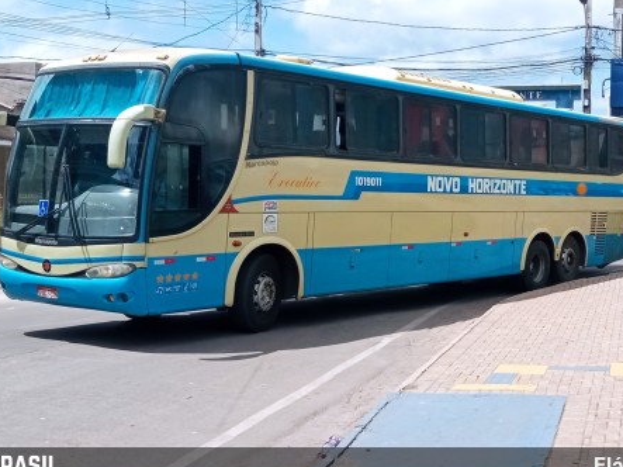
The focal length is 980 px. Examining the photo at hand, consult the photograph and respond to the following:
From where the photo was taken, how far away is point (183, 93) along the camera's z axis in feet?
38.3

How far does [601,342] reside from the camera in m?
11.4

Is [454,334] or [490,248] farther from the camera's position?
[490,248]

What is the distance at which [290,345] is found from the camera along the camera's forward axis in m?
12.3

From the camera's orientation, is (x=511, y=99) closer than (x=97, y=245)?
No

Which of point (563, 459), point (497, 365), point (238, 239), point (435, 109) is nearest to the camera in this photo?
point (563, 459)

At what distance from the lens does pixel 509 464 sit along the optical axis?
6669 millimetres

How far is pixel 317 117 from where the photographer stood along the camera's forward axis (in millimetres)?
13654

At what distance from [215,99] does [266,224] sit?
1.81 meters

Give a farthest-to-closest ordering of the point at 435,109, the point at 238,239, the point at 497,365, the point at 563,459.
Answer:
1. the point at 435,109
2. the point at 238,239
3. the point at 497,365
4. the point at 563,459

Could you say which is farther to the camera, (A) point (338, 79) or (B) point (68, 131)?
(A) point (338, 79)

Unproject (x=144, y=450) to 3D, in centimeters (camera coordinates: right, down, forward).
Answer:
(-124, 162, 729)

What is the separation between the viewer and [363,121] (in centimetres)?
1454

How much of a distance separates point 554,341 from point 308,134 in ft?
14.3

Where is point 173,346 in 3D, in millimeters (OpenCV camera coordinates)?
(-1687, 1386, 12012)

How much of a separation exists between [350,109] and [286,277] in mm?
2700

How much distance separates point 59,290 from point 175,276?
53.6 inches

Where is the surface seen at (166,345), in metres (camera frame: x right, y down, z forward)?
(-1.79, 1.38, 12.12)

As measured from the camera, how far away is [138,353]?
1142 cm

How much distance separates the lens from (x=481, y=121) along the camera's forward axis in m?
17.3

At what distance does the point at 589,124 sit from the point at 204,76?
1114 centimetres

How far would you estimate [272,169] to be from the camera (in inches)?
508

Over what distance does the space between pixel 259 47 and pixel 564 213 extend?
16680mm
